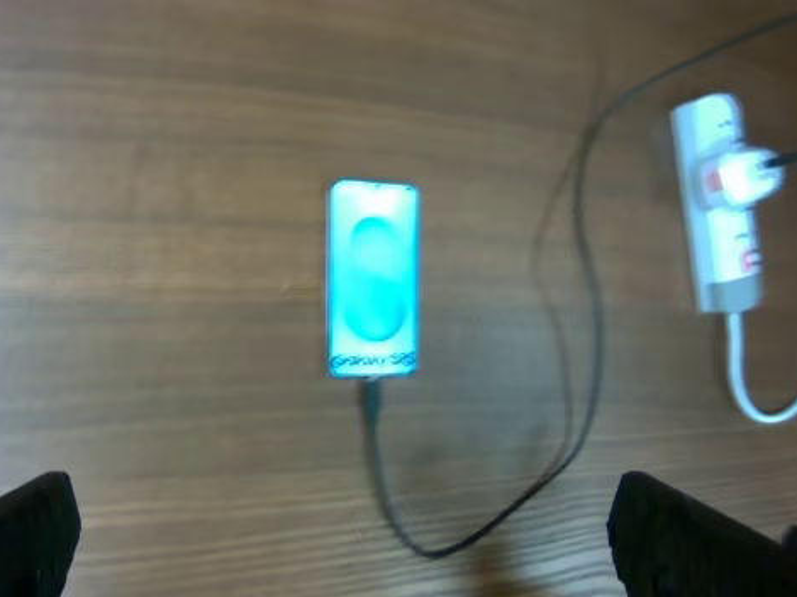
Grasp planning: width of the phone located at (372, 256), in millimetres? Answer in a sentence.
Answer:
From the image, the width of the phone located at (372, 256) is estimated at 71 mm.
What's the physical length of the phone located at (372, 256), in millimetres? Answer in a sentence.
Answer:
The longest visible dimension of the phone located at (372, 256) is 145 mm.
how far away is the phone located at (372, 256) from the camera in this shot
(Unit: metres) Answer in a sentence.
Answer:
Along the camera's viewing axis, the phone located at (372, 256) is 0.415 m out.
